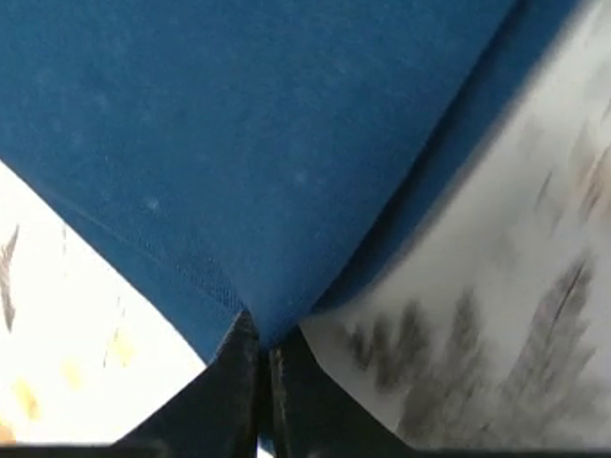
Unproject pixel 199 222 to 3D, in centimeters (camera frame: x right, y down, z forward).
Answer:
(-2.4, -0.1, 15.5)

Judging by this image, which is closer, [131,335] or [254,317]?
[254,317]

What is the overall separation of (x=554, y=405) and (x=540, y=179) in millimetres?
37

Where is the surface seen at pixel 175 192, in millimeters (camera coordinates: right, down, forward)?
(-29, -8, 158)

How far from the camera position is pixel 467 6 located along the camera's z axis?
0.106 meters

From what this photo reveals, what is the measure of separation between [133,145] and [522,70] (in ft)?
0.306

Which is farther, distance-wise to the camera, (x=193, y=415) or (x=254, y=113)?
(x=254, y=113)

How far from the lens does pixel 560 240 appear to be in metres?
0.108

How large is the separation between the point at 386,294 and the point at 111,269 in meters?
0.092

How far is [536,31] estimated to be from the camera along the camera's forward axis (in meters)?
0.102

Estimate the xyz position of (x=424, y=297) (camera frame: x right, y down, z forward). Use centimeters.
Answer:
(2.1, 1.2, 12.7)

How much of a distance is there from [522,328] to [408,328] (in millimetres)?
23

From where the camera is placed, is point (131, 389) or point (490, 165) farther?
point (131, 389)

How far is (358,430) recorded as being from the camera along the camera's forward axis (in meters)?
0.084

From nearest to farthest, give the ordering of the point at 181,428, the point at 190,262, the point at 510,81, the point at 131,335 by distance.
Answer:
the point at 181,428, the point at 510,81, the point at 190,262, the point at 131,335

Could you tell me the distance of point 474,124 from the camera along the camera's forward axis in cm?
11.2

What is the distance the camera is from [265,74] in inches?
5.26

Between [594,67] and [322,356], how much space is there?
0.257ft

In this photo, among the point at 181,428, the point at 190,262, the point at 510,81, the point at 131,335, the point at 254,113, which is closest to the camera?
the point at 181,428

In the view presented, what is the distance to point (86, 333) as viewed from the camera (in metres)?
0.211

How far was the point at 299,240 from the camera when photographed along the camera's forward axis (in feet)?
0.441

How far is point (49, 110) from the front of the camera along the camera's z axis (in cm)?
18.4

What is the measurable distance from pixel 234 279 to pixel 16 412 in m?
0.159
